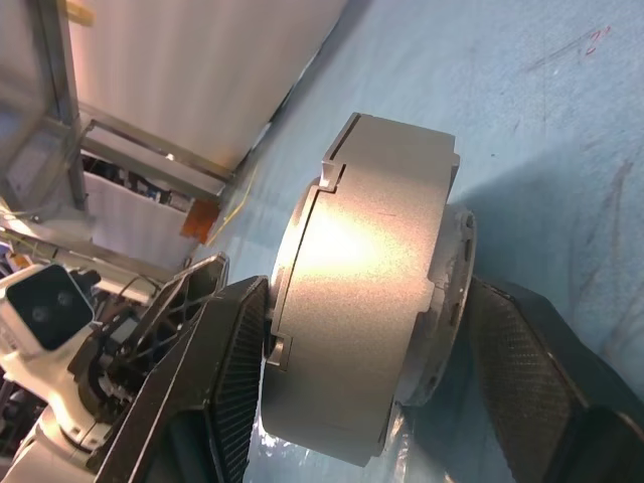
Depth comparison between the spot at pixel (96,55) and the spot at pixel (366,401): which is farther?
The spot at pixel (96,55) is the farther one.
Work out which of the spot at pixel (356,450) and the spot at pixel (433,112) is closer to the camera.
The spot at pixel (356,450), I think.
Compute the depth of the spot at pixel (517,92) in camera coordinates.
Its depth is about 0.159m.
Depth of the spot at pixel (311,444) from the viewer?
Looks like 0.097m.
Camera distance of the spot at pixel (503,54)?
Somewhere near 0.178m.
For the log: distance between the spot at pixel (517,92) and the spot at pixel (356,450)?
That's roughly 0.147m.
